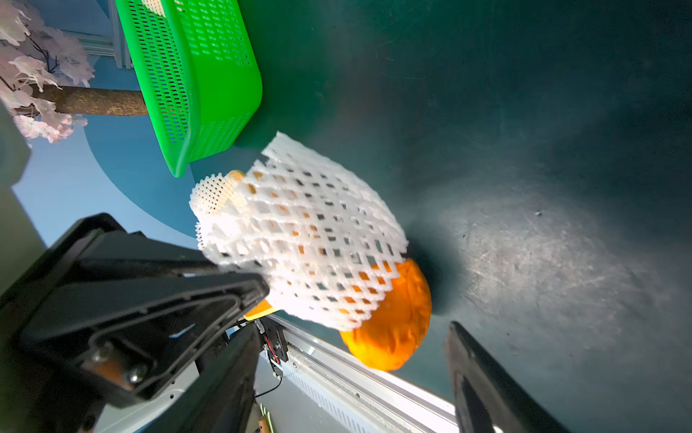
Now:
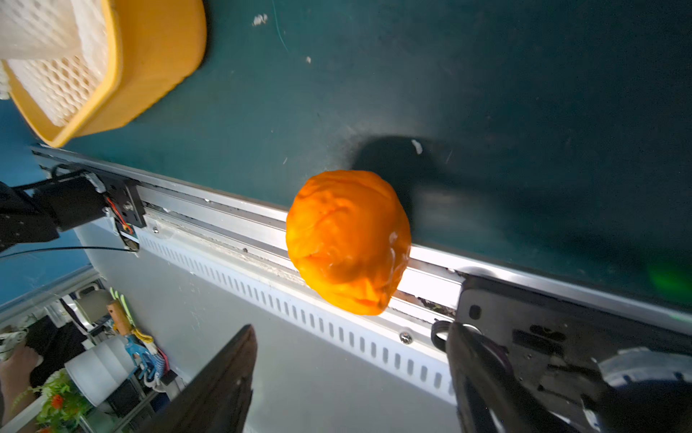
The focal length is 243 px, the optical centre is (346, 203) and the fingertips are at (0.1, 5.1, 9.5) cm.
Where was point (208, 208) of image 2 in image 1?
[331, 356]
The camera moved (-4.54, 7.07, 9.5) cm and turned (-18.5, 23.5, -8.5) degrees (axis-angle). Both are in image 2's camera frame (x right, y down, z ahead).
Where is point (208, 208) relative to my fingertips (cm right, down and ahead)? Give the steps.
In image 1: (331, 356)
Lens distortion: small, but non-square pixels can throw off triangulation
Estimated depth ≈ 26.5 cm
Right of the camera = (x - centre x) · depth / focal length = (208 - 346) · 26.5 / 243 = -15.0 cm
Down from the camera = (y - centre y) · depth / focal length = (208 - 203) · 26.5 / 243 = 0.5 cm
Offset = (right, down, depth) - fingertips = (-15.0, 0.5, 26.5) - (0.1, 5.1, 9.5) = (-15.1, -4.6, 17.0) cm
If I closed now, would that point be between the fingertips? no
